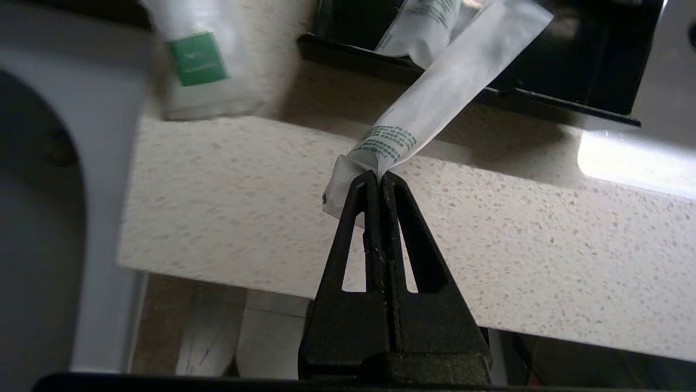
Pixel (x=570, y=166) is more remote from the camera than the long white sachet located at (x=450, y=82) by 12.5 centimeters.
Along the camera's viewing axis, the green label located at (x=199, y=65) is 21.2 centimeters out.
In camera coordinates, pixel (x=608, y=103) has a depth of 23.3 centimeters.
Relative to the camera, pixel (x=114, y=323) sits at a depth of 48.9 centimeters.
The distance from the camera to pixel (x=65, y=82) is 44.8 centimeters.
